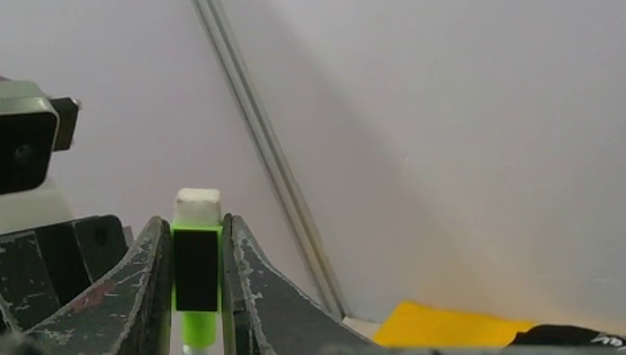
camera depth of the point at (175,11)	0.90 metres
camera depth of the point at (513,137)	0.66 metres
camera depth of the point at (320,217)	0.97 metres
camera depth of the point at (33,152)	0.21 metres
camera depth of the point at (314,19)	0.79 metres
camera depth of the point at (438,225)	0.79 metres
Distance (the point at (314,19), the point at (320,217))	0.33 metres
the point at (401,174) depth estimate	0.80 metres
